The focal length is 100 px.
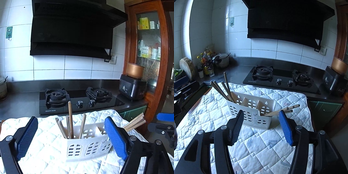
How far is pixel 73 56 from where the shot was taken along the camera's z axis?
1034 mm

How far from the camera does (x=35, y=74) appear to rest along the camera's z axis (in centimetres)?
92.2

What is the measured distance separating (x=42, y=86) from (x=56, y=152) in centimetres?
77.7

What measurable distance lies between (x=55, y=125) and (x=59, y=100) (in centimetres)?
31.2

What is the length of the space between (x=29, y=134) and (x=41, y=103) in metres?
0.699

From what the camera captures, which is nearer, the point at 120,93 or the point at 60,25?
the point at 60,25

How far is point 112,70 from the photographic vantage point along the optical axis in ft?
4.297

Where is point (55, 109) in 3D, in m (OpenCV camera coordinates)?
(-0.221, 0.162, 0.668)

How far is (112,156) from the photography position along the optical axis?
1.089ft

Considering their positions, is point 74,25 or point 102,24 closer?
point 74,25

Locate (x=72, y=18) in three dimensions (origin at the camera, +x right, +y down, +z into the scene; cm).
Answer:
(-11.3, -67.3, 81.3)

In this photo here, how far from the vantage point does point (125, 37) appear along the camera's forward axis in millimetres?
1245

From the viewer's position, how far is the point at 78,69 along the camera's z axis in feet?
3.620

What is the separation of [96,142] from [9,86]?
0.986m

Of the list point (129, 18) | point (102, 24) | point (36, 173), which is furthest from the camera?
point (129, 18)

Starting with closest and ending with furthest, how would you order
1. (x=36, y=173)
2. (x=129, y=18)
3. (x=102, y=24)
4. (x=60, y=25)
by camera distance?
1. (x=36, y=173)
2. (x=60, y=25)
3. (x=102, y=24)
4. (x=129, y=18)

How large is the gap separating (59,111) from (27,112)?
233 mm

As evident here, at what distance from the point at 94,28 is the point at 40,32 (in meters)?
0.552

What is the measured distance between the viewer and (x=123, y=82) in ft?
3.492

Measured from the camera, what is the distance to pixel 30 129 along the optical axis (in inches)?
3.36

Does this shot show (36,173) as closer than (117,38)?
Yes

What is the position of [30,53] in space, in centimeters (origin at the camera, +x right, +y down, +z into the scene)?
(-51.4, -31.8, 78.0)

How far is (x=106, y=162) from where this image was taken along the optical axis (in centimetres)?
30.1
